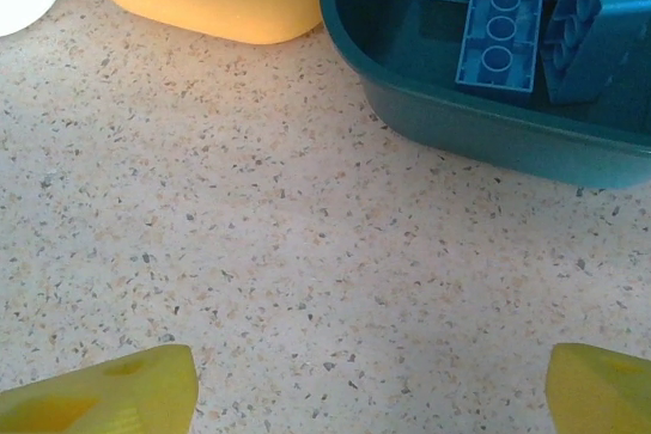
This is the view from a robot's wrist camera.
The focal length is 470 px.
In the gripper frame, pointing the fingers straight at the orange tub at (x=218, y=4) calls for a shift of 0.064 m left and 0.057 m up.
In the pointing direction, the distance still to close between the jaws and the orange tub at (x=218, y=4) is 0.146 m.
